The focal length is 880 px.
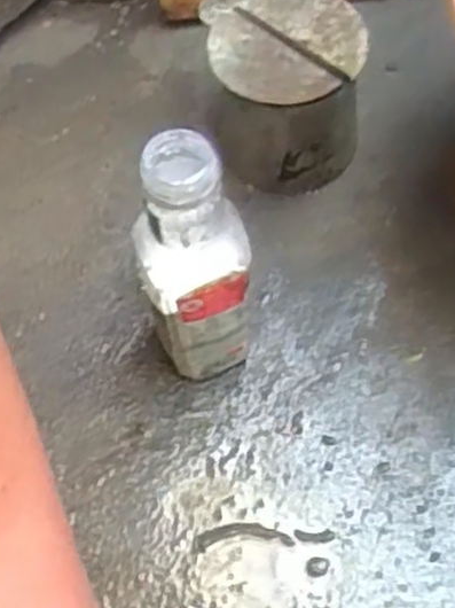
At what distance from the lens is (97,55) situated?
2.332ft

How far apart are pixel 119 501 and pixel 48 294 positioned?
6.15 inches

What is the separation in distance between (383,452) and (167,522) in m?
0.142

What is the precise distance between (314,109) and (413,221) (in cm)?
12.7

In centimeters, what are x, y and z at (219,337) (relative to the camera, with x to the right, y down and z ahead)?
(-0.5, 2.0, 54.1)

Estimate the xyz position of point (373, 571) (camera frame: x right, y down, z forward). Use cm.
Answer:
(8.6, 15.7, 53.3)

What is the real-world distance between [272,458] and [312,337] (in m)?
0.087

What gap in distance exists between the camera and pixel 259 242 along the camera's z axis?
644mm

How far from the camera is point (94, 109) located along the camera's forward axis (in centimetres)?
69.1

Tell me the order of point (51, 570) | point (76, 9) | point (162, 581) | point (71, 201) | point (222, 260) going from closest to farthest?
point (51, 570), point (222, 260), point (162, 581), point (71, 201), point (76, 9)

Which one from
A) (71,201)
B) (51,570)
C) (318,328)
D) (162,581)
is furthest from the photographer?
(71,201)

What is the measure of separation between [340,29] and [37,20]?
0.277 metres

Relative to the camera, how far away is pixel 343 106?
586 millimetres

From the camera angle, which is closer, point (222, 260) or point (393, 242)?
point (222, 260)

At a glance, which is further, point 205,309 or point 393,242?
point 393,242

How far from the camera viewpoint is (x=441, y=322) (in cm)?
60.5

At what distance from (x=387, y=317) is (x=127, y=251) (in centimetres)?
19.0

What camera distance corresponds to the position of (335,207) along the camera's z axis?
2.129ft

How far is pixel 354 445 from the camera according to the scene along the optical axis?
0.568m

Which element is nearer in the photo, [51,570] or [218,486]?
[51,570]

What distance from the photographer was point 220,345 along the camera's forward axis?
0.550 metres

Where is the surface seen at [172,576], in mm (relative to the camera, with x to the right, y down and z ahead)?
(-33, 162, 535)

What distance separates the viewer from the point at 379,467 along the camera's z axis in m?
0.562
